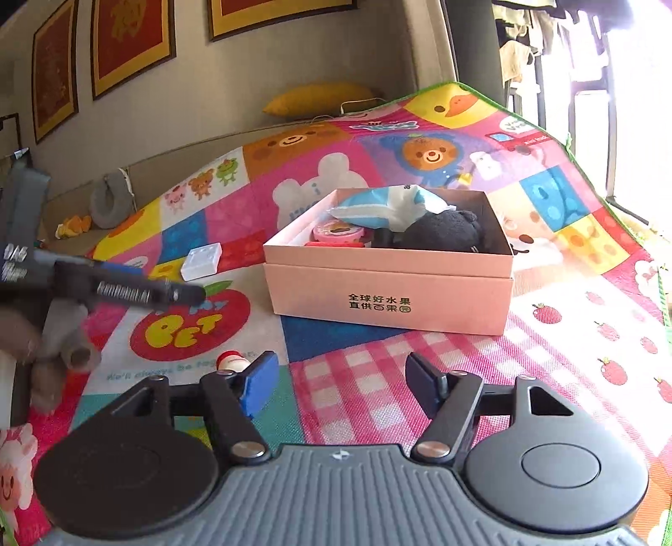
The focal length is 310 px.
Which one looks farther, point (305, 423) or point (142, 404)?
point (305, 423)

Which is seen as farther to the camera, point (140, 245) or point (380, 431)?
point (140, 245)

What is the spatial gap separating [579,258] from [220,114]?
4.795ft

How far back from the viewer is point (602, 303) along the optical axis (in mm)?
243

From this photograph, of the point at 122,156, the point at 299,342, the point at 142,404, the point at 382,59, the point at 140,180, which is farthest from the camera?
the point at 122,156

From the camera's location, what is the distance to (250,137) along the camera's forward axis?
1.089 meters

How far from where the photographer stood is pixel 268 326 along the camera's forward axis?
10.70 inches

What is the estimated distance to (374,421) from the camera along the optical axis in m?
0.173

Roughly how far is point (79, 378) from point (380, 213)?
1.147 ft

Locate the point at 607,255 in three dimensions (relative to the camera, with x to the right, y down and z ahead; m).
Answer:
(0.381, -0.039, 0.325)

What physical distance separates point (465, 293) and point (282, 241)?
16.6 centimetres

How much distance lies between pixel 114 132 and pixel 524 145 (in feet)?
6.364

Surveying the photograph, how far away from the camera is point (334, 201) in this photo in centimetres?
39.9

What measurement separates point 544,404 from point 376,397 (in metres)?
0.127

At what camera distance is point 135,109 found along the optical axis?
4.076 ft

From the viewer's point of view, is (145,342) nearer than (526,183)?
Yes

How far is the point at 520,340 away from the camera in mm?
214

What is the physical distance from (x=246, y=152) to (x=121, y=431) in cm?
57.6

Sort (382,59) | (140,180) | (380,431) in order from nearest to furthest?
(380,431), (382,59), (140,180)

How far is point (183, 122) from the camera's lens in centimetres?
125.5

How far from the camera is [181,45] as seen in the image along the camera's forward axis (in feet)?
3.561

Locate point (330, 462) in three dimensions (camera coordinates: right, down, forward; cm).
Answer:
(-0.2, 3.5, 5.4)

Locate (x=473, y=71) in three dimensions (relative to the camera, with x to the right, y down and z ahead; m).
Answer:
(0.435, -0.688, 0.782)
